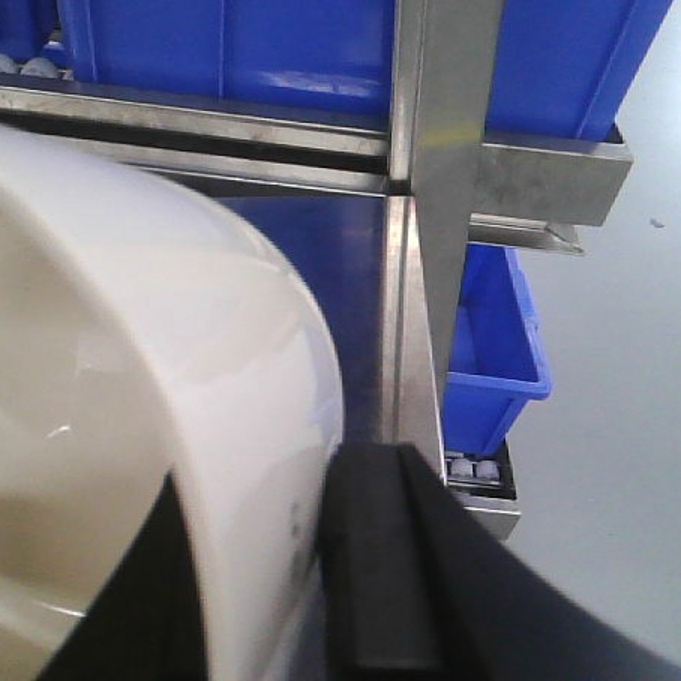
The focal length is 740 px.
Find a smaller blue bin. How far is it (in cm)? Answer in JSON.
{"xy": [492, 321], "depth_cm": 109.7}
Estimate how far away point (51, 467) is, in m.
0.16
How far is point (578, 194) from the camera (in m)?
0.57
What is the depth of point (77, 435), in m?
0.16
